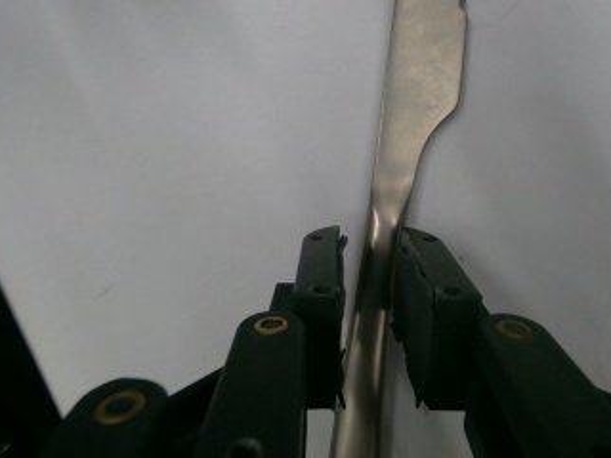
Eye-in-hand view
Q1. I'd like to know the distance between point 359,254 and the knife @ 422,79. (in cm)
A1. approx. 5.4 centimeters

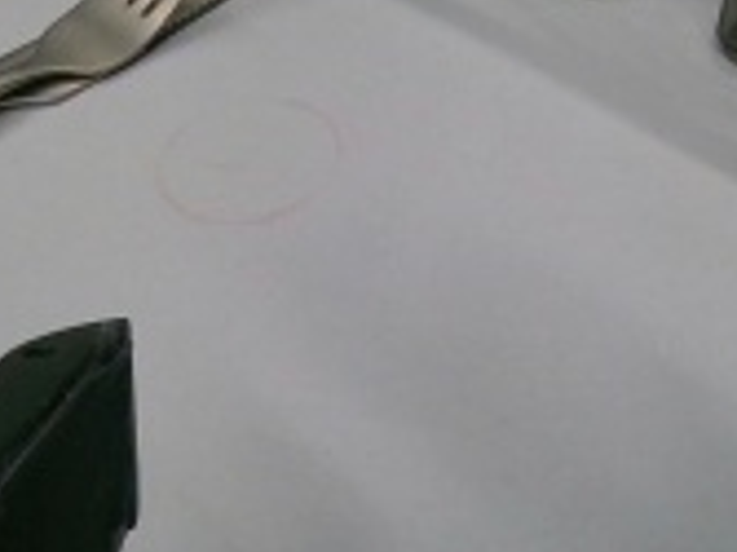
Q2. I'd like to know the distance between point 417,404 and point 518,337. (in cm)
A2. approx. 2.2 centimeters

